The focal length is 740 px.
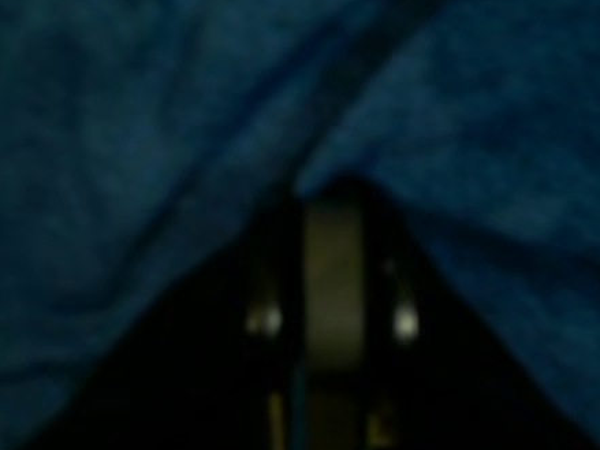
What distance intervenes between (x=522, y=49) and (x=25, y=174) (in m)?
0.076

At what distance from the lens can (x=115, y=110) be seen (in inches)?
4.22

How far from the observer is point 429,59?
93mm

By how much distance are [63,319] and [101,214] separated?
2.7 cm

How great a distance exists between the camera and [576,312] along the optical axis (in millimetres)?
104

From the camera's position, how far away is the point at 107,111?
108mm

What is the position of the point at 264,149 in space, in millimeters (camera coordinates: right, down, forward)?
(-5, -10, 105)

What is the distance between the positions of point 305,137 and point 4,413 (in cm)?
9.5

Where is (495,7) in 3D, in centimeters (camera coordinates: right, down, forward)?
(2.3, -2.6, 8.9)

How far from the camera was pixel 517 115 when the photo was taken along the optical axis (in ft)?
0.307

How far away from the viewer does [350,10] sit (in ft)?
0.303

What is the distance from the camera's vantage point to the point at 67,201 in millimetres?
118

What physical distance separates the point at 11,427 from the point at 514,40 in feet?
0.413

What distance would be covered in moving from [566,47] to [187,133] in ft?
0.166

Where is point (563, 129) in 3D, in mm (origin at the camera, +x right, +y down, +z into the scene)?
(33, -12, 93)

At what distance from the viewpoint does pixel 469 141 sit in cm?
9.6

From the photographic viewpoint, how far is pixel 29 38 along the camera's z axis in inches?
4.18
